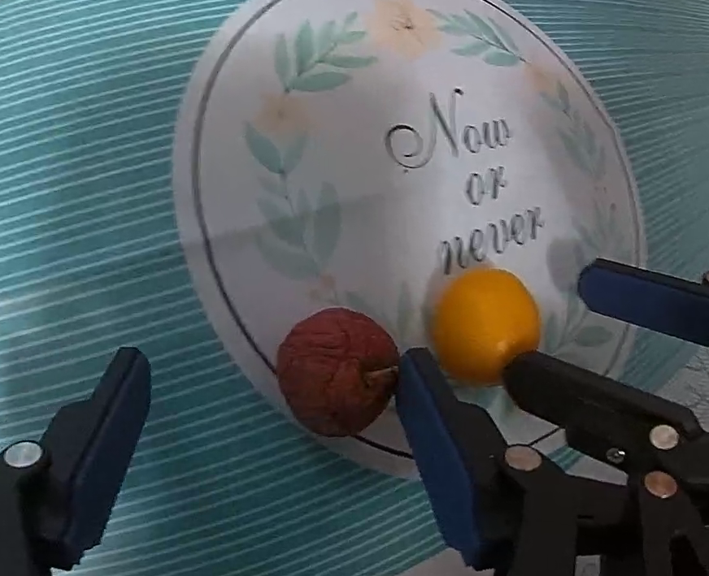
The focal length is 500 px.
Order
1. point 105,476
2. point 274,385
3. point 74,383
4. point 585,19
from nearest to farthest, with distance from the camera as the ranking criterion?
point 105,476
point 74,383
point 274,385
point 585,19

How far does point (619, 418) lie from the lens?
105mm

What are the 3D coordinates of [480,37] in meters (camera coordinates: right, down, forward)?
(0.059, -0.106, 0.194)

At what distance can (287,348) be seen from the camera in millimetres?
124

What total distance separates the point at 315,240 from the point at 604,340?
0.13m

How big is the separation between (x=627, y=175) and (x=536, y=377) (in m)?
0.14

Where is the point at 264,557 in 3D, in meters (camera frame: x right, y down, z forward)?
(-0.023, 0.080, 0.131)

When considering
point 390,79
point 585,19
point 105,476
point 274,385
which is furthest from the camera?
point 585,19

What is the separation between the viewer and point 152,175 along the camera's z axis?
0.14 metres

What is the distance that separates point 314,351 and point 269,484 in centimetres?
4.6

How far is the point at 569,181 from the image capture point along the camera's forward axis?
196 millimetres

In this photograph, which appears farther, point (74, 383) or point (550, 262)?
point (550, 262)

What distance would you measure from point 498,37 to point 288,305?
6.06 inches

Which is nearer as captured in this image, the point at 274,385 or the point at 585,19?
the point at 274,385

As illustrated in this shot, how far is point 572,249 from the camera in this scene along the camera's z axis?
190 mm

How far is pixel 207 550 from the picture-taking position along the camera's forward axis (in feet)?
0.41

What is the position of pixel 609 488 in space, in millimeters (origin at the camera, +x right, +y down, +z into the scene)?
(48, 37, 79)

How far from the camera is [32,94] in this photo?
12.5 centimetres

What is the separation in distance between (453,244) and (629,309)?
66mm

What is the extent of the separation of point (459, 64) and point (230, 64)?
0.307ft

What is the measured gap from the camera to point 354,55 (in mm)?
169

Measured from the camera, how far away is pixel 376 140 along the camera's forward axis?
165 mm

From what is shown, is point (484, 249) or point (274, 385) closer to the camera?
point (274, 385)
